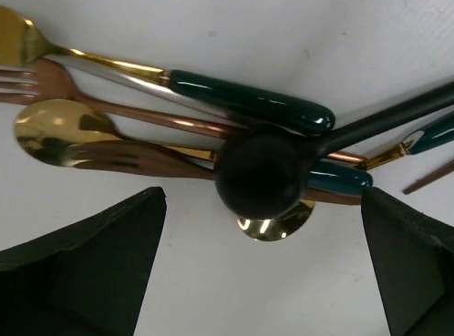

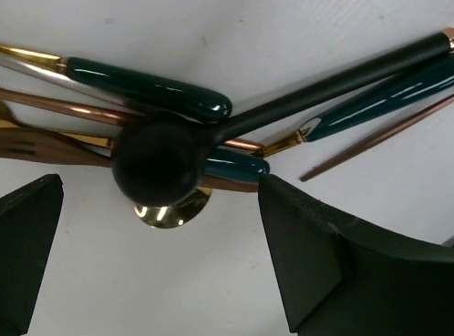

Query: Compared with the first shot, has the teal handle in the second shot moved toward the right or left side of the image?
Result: Left
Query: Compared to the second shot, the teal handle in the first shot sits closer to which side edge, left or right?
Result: Right
